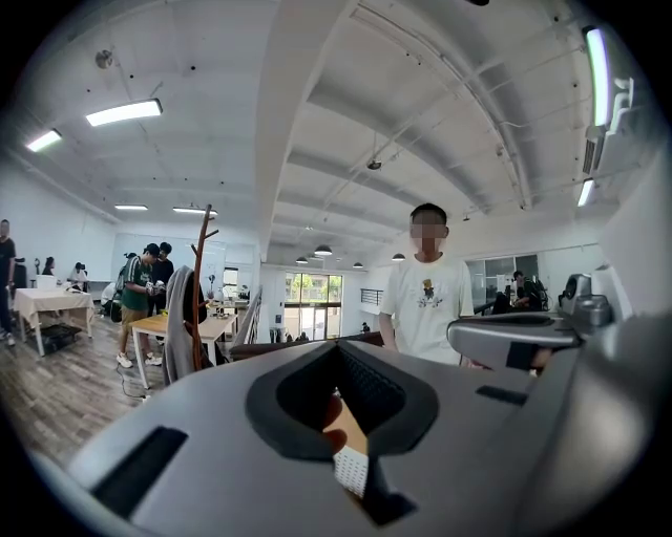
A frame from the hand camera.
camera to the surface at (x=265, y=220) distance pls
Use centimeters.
Around 196.0 centimeters.
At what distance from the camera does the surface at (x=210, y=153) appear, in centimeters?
Around 196.1 centimeters.
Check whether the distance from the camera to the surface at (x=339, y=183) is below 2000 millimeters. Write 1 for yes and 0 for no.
0
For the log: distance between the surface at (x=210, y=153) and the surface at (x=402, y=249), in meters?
Around 5.953 meters.
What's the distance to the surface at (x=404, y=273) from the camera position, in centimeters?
Around 77.9 centimeters.
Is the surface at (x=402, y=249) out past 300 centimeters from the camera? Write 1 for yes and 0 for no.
1
